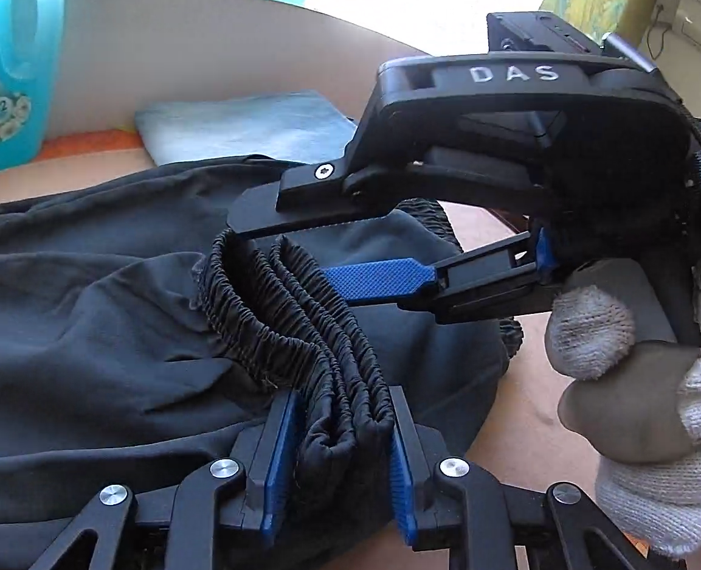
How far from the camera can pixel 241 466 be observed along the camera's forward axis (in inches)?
2.67

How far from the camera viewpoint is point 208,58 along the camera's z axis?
0.341m

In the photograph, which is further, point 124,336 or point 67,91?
point 67,91

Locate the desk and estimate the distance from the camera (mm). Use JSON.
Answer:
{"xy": [520, 371], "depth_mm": 252}

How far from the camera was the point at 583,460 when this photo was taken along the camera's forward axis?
0.663 ft

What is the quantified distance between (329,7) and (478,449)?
581 millimetres

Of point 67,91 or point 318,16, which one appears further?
point 318,16

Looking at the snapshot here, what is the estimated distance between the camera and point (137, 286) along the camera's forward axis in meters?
0.134

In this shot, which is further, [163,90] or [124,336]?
[163,90]

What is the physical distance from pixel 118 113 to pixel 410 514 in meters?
0.428

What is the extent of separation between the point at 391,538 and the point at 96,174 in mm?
346

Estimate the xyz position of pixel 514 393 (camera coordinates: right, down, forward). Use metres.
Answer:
(0.113, 0.073, 0.231)

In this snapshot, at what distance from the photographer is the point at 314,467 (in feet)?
0.300

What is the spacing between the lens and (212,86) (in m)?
0.369

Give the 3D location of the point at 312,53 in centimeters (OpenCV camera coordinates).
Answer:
(-4.9, -30.5, 42.3)

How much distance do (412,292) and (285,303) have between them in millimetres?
51

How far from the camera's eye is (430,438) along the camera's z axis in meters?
0.085

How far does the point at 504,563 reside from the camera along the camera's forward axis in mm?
43
